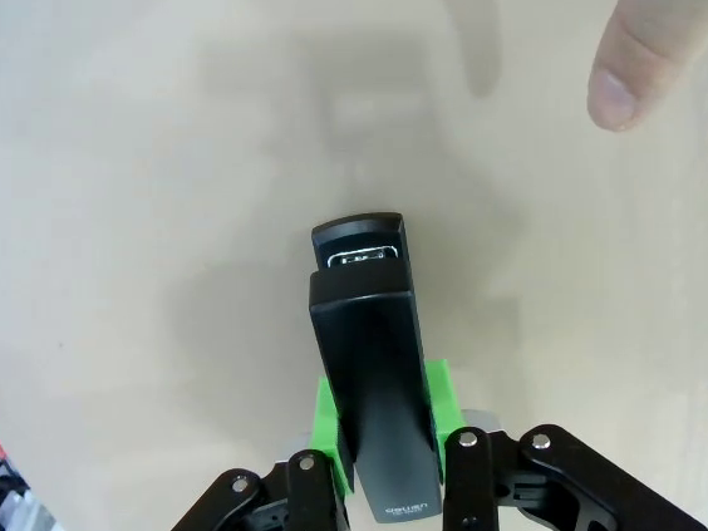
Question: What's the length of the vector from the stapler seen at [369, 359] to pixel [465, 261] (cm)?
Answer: approx. 6.8 centimetres

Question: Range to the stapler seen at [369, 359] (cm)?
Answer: approx. 11.8 centimetres

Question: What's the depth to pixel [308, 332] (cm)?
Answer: approx. 17.5 centimetres

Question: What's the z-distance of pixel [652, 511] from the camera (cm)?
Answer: approx. 6.9 centimetres

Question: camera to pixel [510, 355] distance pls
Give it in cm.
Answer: approx. 18.1 centimetres

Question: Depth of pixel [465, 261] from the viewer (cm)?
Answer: approx. 16.9 centimetres

